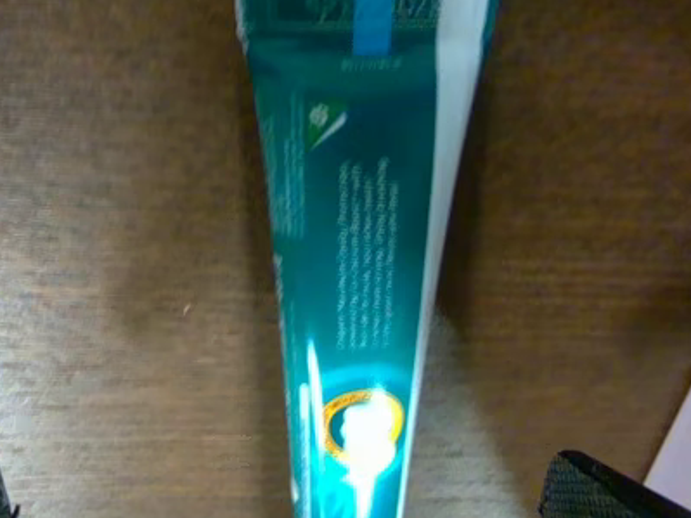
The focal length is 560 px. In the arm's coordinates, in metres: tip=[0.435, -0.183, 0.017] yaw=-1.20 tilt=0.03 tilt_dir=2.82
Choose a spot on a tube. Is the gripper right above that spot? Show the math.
Tube: pixel (362, 47)
Spot straight below the gripper: (279, 446)
Offset right in the picture ≈ 0.011 m
Offset up in the picture ≈ 0.068 m
Picture right, in the arm's axes = (cos(yaw), sin(yaw)) = (cos(-1.20), sin(-1.20)) = (0.362, -0.932)
Picture up, in the arm's axes = (-sin(yaw), cos(yaw)) = (0.932, 0.362)
Move = offset right × picture right + offset up × picture up = 0.011 × (0.362, -0.932) + 0.068 × (0.932, 0.362) = (0.067, 0.014) m
Goal = tip + move = (0.435, -0.183) + (0.067, 0.014) = (0.502, -0.169) m
Length of the move = √(0.067² + 0.014²) = 0.068 m
Lined up (within 0.02 m)? 0.068 ≥ 0.02, so no
